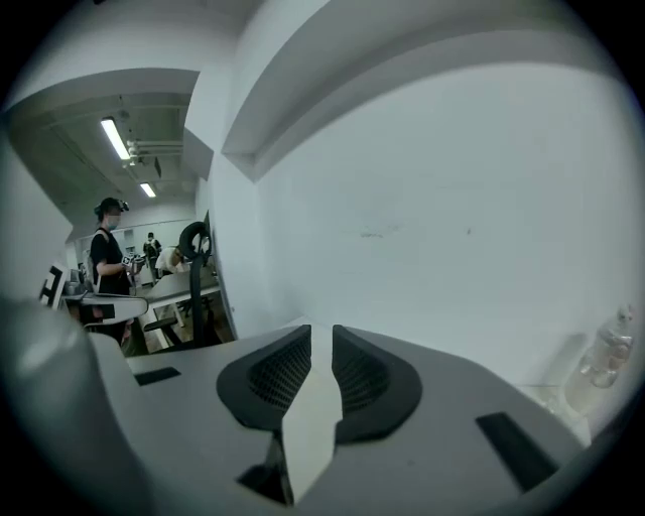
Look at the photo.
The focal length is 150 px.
[request] Distance of pixel (280, 152) relative to pixel (239, 255)? Measure in meters.
[reply] 0.450 m
[request] how far away is pixel (209, 247) from the camera in this shot
Measure in meters.
[reply] 0.638 m
[request] how much behind pixel (390, 305) is pixel (234, 153)
Measure in meters.
[reply] 0.269 m
